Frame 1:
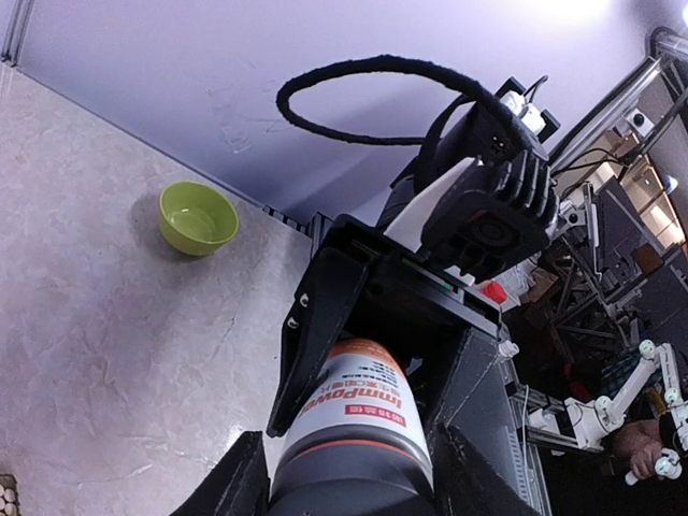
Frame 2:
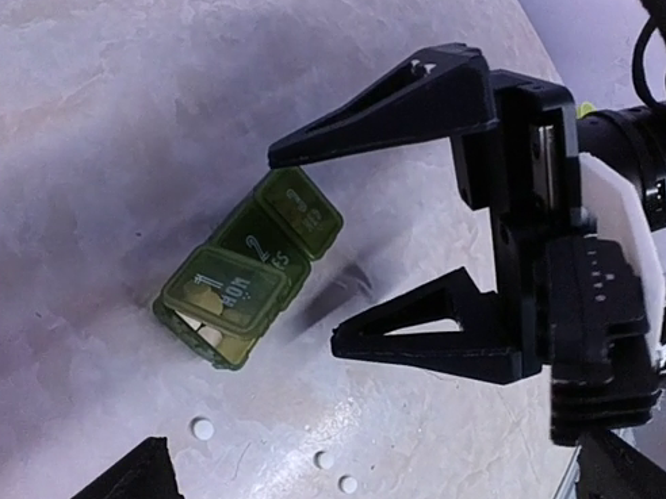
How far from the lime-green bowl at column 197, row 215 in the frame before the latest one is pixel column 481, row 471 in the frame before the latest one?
About 51 centimetres, straight-line.
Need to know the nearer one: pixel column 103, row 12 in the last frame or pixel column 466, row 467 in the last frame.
Pixel column 103, row 12 in the last frame, I think.
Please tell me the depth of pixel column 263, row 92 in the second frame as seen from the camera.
24 centimetres, roughly.
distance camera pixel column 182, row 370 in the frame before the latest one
Depth: 37 centimetres.
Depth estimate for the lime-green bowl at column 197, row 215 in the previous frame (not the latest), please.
50 centimetres or so.
